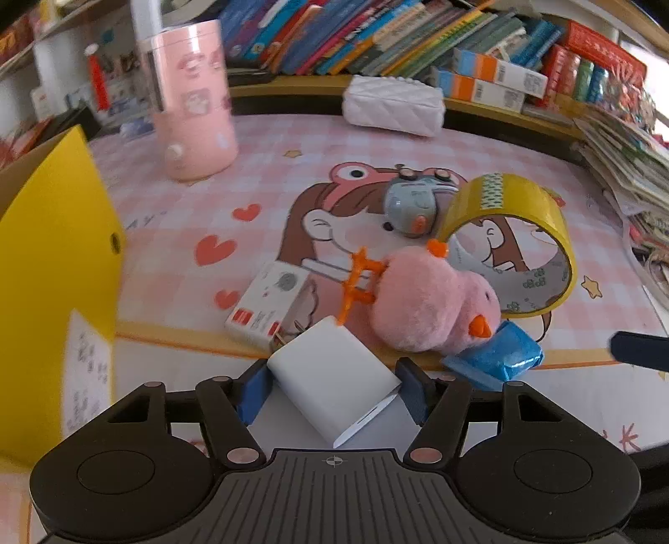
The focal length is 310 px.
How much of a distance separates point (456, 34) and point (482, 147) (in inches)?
7.90

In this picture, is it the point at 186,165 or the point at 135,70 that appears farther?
the point at 135,70

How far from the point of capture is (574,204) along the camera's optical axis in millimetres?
286

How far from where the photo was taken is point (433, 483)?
5.1 cm

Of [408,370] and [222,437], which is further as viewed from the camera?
[408,370]

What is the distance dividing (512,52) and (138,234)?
0.571 m

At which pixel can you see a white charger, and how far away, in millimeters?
[333, 385], 129 millimeters

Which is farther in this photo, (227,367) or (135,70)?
(135,70)

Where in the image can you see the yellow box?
[54,260]

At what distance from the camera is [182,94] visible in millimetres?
214

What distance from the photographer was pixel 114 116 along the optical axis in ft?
1.525

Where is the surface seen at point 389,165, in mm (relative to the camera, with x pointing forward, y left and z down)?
(302, -55, -127)

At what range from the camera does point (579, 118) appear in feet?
1.281

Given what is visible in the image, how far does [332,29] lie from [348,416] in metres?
0.510

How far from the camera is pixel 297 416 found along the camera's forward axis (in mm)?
150

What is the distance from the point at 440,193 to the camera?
0.688 ft

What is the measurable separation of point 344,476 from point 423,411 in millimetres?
55

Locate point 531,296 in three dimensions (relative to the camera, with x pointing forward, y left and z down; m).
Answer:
(0.179, -0.129, 0.004)

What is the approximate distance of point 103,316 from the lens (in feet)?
0.530
